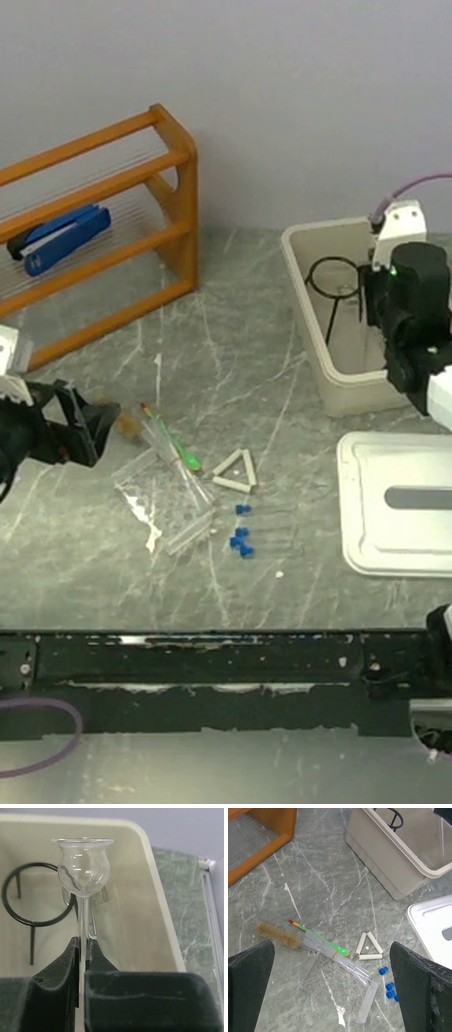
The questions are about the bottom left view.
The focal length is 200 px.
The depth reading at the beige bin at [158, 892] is 250 millimetres.
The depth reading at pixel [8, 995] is 31 millimetres.
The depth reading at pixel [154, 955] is 261 millimetres.
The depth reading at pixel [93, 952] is 115 millimetres.
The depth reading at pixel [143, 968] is 292 millimetres.
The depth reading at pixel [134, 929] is 309 millimetres.
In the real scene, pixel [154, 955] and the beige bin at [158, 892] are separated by 79 millimetres, point to point.
